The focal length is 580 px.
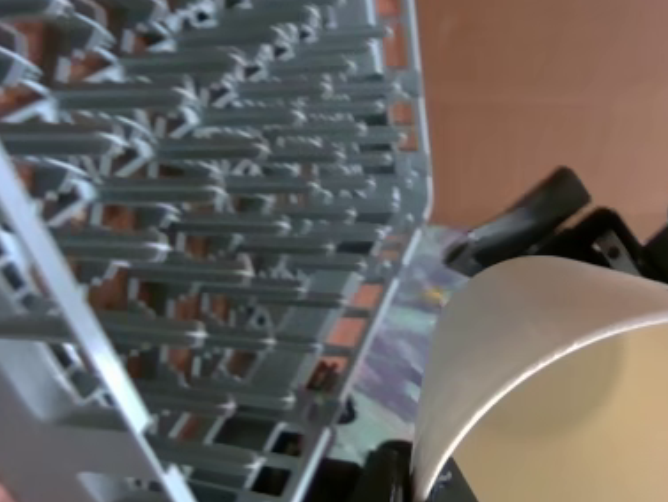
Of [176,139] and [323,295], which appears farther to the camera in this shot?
[323,295]

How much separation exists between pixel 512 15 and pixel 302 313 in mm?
540

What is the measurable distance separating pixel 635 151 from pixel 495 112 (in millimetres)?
212

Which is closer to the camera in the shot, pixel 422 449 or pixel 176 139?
pixel 422 449

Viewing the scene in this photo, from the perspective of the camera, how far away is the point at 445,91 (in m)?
0.857

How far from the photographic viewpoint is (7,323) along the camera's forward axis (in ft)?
0.775

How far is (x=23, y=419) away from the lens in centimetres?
26.7

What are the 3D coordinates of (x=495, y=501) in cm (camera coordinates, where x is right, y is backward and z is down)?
(3.8, -12.9, 5.9)

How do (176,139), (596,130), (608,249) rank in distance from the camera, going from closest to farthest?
1. (608,249)
2. (176,139)
3. (596,130)

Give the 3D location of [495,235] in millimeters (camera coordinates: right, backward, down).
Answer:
(61, -210, -6)

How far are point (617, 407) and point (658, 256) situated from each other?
13.5cm

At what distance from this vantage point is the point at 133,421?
0.247 meters

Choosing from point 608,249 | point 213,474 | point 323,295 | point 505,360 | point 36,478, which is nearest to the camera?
point 505,360

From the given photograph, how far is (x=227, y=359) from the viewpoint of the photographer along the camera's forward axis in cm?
45.5

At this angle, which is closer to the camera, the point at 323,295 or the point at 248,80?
the point at 248,80

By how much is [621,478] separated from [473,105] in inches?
31.24

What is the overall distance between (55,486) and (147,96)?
0.637ft

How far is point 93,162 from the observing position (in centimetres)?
34.4

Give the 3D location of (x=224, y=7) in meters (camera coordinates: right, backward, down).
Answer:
(-0.076, -0.428, -0.172)

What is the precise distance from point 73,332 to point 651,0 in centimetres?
77.8

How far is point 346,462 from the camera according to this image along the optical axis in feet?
1.737

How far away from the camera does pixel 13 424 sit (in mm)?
271

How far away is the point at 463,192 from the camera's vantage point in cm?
92.3
